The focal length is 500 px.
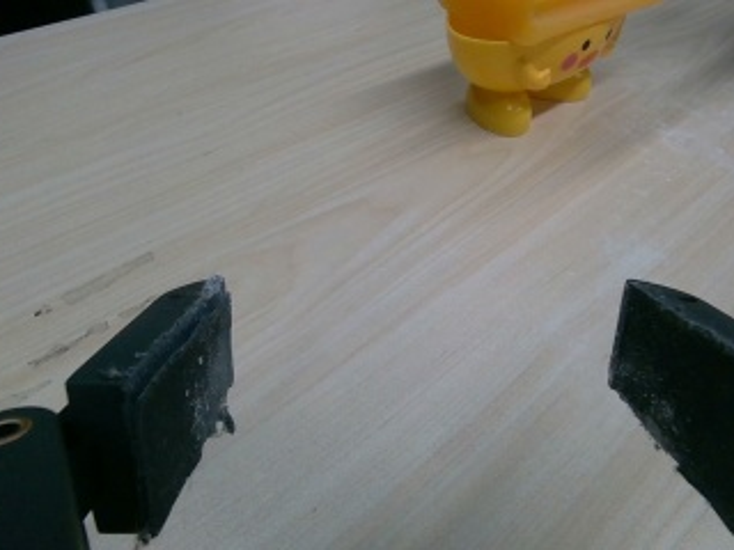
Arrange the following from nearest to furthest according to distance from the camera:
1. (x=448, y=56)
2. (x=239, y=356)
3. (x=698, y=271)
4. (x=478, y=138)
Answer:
(x=239, y=356) → (x=698, y=271) → (x=478, y=138) → (x=448, y=56)

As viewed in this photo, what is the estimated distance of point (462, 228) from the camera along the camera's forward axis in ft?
0.790

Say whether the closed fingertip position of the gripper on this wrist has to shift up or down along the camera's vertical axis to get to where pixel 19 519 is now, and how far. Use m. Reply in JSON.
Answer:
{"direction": "down", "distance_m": 0.016}

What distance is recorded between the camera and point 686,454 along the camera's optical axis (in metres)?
0.079

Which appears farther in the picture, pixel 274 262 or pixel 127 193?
pixel 127 193

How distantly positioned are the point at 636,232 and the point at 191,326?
0.734 feet

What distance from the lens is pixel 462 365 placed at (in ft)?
0.624

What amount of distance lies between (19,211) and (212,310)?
22.9 cm

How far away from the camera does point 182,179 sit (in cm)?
26.9

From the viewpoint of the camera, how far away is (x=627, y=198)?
0.252 meters

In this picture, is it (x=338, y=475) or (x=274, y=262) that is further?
(x=274, y=262)

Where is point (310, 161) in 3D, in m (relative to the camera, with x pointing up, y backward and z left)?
(0.063, -0.278, 0.031)

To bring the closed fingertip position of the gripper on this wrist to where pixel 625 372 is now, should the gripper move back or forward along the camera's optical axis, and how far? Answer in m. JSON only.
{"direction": "back", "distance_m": 0.019}

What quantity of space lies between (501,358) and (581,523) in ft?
0.203

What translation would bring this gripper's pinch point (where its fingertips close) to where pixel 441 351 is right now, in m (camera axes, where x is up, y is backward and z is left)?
(-0.023, -0.081, -0.017)

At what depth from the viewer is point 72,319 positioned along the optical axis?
209 millimetres

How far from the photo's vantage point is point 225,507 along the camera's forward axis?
6.24 inches

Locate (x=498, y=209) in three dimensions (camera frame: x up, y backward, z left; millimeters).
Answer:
(33, -248, -66)

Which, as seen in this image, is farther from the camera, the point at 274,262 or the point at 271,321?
the point at 274,262

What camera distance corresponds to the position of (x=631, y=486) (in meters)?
0.158

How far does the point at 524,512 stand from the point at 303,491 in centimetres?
7.0

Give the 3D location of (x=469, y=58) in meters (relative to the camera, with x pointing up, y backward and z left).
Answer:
(0.113, -0.258, -0.053)

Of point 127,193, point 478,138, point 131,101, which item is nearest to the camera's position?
point 127,193

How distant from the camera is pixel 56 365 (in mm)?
194

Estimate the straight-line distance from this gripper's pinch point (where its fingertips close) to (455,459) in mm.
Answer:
78

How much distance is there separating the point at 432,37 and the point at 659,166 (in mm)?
200

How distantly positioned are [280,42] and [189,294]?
34.8 centimetres
